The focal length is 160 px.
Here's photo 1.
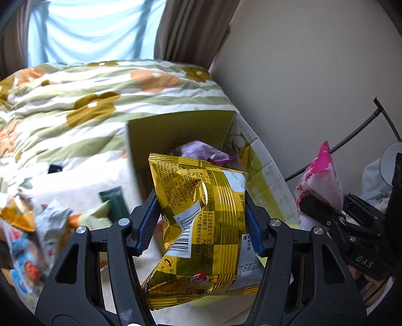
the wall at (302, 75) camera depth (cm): 61.5
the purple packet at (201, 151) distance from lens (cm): 28.8
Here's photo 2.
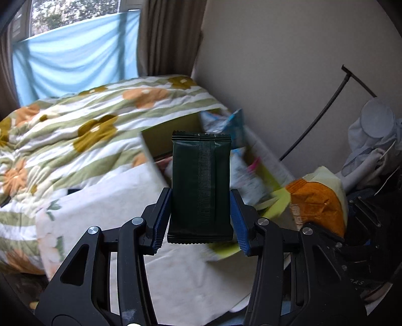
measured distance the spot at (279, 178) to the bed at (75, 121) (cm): 98.7
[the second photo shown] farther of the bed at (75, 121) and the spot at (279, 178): bed at (75, 121)
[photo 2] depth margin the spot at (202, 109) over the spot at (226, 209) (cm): 84.5
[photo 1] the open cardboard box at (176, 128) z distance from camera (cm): 30.2
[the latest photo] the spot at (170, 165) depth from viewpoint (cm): 26.6
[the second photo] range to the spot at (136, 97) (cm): 84.3
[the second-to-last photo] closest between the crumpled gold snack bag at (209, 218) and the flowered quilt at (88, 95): crumpled gold snack bag
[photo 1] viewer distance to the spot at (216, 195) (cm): 9.1
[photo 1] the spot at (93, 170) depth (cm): 29.0
